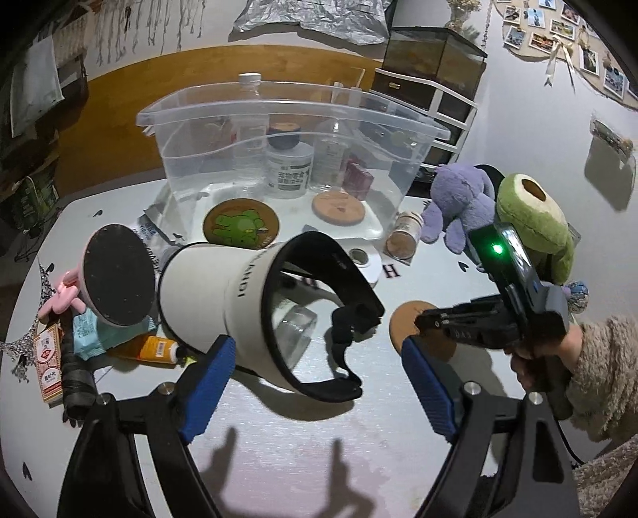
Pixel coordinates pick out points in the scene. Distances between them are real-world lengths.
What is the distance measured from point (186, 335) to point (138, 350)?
6.5cm

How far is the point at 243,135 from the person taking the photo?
20.4 cm

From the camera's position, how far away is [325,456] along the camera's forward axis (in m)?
0.180

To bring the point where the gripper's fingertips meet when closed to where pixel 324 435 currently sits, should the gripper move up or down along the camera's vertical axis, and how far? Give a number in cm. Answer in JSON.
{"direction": "down", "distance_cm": 11.9}

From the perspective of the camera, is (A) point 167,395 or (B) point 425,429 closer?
(A) point 167,395

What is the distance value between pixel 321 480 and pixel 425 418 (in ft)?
0.417

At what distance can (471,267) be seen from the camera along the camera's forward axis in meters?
0.393

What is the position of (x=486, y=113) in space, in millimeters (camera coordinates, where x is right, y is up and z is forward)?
(529, 499, 504)

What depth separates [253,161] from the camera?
0.234m

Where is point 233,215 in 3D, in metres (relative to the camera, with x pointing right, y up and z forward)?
(-0.097, 0.067, 0.267)

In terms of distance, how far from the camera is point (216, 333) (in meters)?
0.198

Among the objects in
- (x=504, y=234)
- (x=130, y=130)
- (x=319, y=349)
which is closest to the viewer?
(x=504, y=234)

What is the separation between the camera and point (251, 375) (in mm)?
204

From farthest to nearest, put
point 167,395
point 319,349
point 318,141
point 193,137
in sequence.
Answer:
point 319,349, point 318,141, point 193,137, point 167,395

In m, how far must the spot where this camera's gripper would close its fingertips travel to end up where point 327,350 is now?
0.137

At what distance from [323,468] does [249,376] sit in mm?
118

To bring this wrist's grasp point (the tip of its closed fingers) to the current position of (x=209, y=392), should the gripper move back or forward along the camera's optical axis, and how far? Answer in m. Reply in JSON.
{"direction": "back", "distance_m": 0.051}

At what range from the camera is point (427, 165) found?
673 millimetres

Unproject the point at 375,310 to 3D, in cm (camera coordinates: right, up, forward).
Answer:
(6.5, -4.2, 26.9)

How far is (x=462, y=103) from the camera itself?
511 millimetres

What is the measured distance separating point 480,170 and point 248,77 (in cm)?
47.5

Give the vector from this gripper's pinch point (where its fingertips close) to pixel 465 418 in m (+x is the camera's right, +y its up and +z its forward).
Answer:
(0.043, -0.007, -0.078)

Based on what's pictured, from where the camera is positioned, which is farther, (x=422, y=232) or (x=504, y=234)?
(x=422, y=232)

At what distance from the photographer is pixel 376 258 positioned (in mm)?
343

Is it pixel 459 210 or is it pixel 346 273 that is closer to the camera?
pixel 346 273

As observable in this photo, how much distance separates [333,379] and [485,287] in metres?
0.328

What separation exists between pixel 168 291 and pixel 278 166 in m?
0.178
